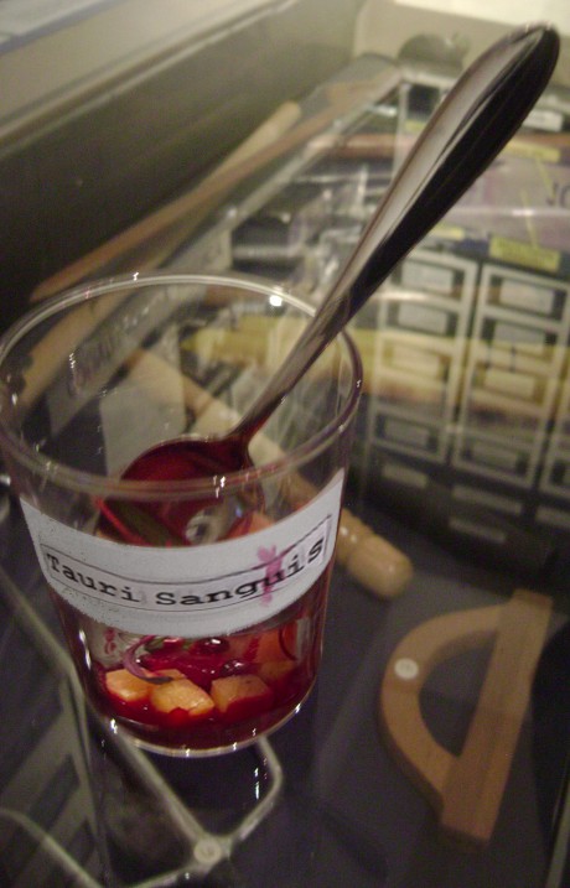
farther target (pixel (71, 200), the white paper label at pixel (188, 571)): Pixel (71, 200).
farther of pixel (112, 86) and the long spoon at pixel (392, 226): Pixel (112, 86).
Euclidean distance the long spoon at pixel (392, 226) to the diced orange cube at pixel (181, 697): 108 mm.
